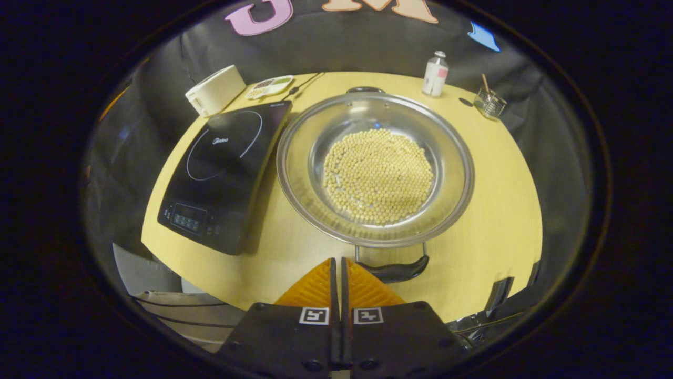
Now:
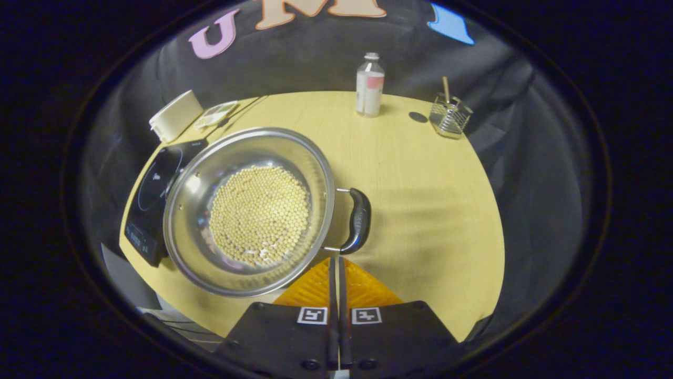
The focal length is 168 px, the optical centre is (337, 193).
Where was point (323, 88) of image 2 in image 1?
[381, 70]
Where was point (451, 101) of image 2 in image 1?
[489, 93]
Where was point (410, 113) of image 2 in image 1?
[459, 99]
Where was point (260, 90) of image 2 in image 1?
[316, 68]
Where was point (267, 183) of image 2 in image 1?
[390, 142]
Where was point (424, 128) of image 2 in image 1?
[472, 111]
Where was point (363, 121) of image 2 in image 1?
[432, 102]
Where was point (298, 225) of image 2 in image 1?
[429, 175]
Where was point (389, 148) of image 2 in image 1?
[460, 124]
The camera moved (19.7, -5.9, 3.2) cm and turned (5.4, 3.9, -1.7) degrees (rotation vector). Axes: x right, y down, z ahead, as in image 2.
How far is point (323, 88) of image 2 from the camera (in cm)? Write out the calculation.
Same point in image 1: (381, 70)
Lens distortion: too large to triangulate
Depth by eye: about 48.6 cm
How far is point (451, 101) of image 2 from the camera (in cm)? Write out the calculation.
Same point in image 1: (489, 93)
Lens distortion: too large to triangulate
Depth by eye: about 31.7 cm
